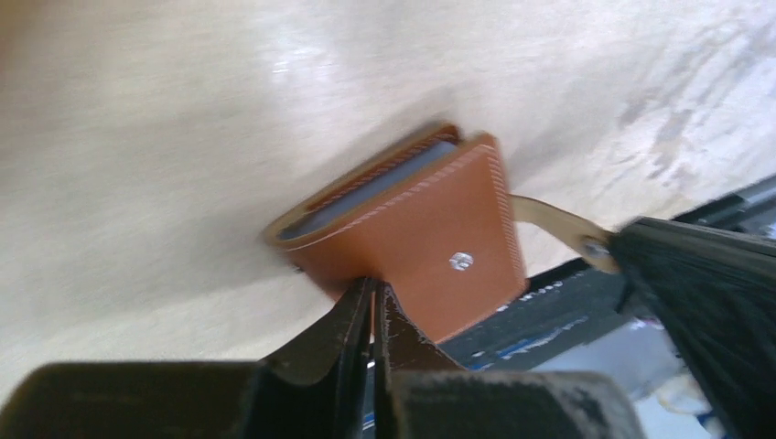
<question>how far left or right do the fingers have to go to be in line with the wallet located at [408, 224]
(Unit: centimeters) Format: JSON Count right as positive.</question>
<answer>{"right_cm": 1.3}</answer>
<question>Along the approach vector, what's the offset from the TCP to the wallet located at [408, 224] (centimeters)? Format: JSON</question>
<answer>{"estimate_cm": 0.6}</answer>
